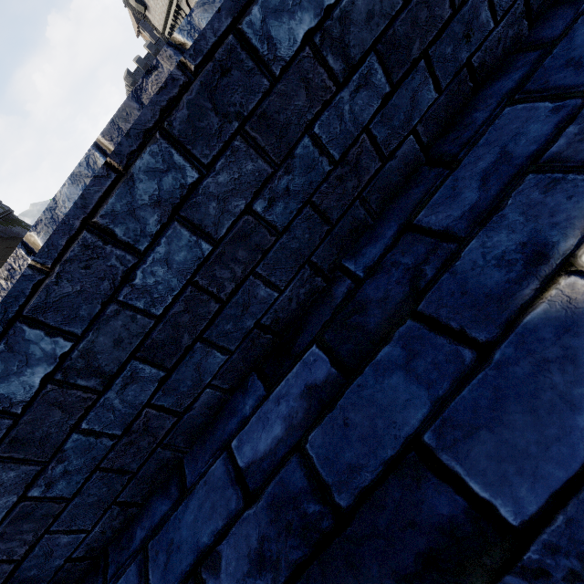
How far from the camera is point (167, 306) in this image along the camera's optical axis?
1.14m

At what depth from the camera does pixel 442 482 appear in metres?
0.77

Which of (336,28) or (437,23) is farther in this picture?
(437,23)

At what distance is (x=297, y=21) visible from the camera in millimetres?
947

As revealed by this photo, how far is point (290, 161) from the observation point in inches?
44.2

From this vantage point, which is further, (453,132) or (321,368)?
(453,132)

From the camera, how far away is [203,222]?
107 cm

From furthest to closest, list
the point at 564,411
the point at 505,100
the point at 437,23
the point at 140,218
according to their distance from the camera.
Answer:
the point at 505,100 > the point at 437,23 > the point at 140,218 > the point at 564,411

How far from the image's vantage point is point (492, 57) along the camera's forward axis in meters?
1.33

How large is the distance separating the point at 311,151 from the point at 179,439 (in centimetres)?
145

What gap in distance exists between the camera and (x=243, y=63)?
929 mm

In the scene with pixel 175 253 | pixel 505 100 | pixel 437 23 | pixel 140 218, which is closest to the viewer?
pixel 140 218

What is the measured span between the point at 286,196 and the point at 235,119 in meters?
0.32

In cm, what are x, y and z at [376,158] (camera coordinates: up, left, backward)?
(59, -37, -128)

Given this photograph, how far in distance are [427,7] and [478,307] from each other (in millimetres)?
1153

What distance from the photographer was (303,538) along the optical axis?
91 cm

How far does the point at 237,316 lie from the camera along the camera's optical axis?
4.26 feet

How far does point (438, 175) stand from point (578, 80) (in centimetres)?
52

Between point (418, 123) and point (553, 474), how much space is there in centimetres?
133

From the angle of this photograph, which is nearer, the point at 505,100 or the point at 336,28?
the point at 336,28

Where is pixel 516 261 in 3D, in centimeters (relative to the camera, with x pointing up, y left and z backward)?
(9, -69, -90)

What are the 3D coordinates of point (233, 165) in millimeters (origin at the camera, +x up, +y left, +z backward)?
(449, 209, -1038)

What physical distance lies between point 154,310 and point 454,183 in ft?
4.27
